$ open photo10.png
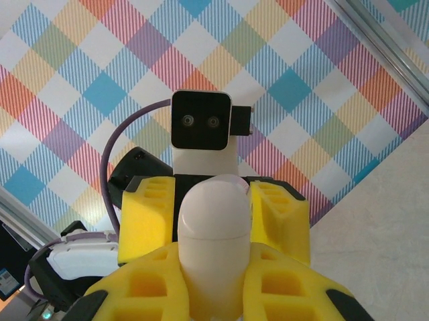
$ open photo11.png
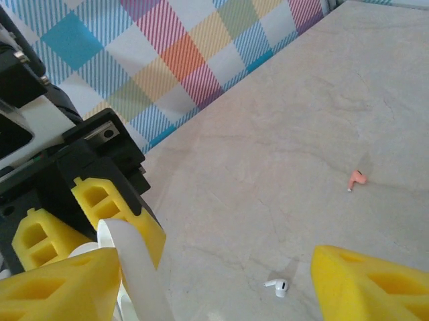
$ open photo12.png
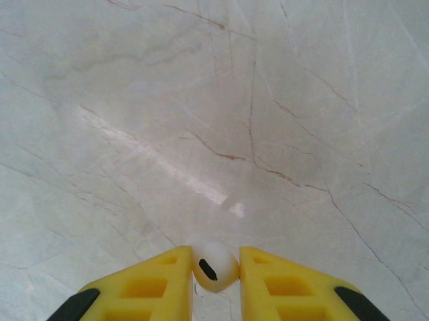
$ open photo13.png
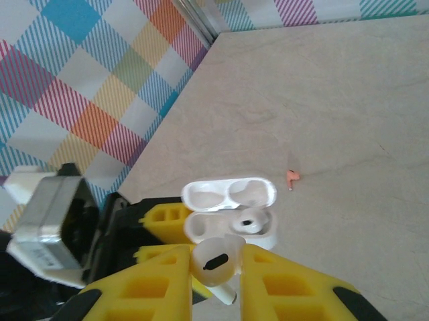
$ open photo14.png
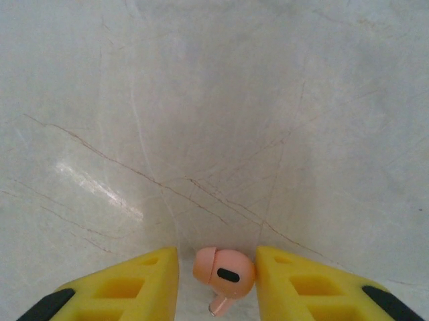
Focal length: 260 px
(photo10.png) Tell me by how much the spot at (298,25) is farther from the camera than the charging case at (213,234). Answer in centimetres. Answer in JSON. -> {"result_cm": 60.8}
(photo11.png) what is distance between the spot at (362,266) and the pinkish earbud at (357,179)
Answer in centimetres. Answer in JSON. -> {"result_cm": 34.1}
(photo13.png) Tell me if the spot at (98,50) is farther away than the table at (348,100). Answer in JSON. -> {"result": true}
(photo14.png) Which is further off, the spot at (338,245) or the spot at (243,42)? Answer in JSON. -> {"result": "spot at (338,245)"}
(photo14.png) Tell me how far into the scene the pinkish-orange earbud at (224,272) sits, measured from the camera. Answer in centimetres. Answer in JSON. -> {"result_cm": 8.4}
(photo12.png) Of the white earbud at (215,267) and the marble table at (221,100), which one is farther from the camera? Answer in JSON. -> {"result": "marble table"}
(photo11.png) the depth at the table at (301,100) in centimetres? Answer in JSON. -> {"result_cm": 53.0}
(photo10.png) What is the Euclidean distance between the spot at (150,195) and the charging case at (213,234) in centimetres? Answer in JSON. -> {"result_cm": 6.8}
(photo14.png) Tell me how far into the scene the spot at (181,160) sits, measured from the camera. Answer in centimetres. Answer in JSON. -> {"result_cm": 8.4}
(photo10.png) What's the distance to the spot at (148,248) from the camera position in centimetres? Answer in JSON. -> {"result_cm": 10.8}
